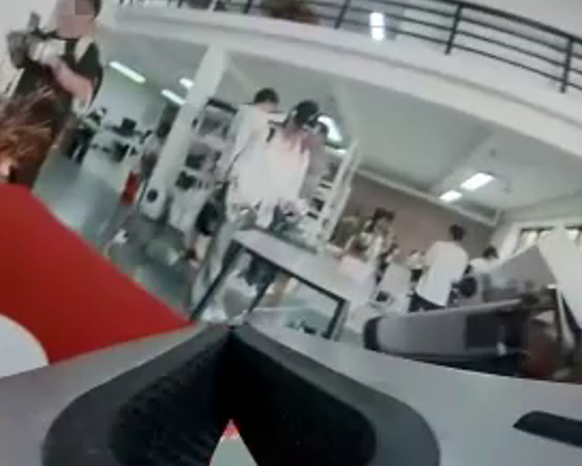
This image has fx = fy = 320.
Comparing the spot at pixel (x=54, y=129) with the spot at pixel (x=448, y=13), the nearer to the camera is the spot at pixel (x=54, y=129).
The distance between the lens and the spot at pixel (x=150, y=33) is 12.1 ft.
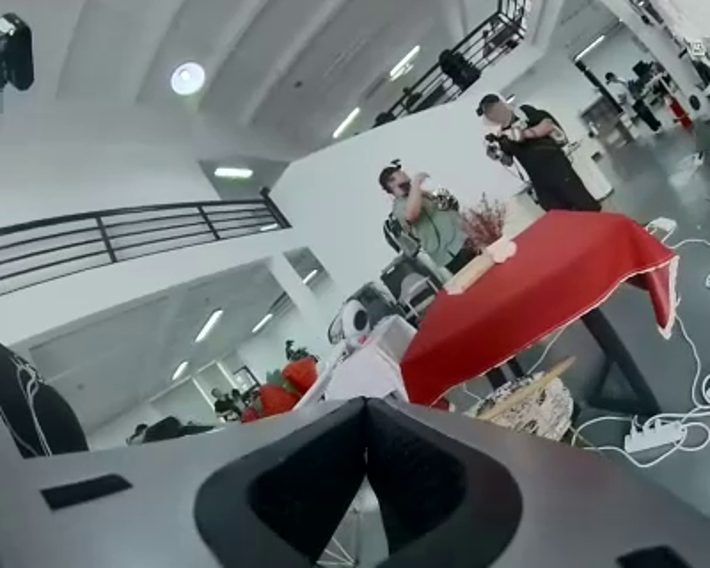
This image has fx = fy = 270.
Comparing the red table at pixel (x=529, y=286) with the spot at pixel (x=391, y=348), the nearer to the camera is the red table at pixel (x=529, y=286).
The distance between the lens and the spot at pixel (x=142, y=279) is 8.2 ft.
